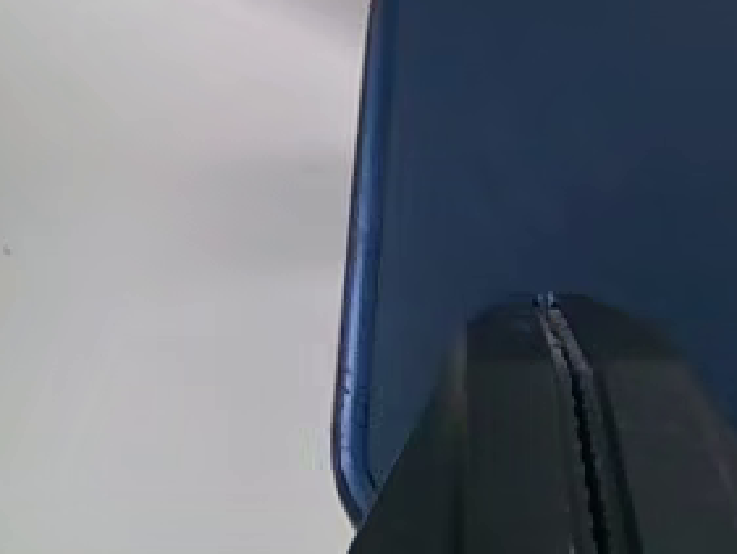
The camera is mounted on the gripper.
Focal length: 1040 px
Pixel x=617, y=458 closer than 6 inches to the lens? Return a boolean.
True

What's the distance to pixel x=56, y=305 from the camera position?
6.4 inches

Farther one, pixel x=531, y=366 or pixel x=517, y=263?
Pixel x=517, y=263

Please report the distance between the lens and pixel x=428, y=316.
4.1 inches

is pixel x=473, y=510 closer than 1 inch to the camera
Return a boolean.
False

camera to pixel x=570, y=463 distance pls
2.7 inches

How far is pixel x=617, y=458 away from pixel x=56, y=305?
4.5 inches

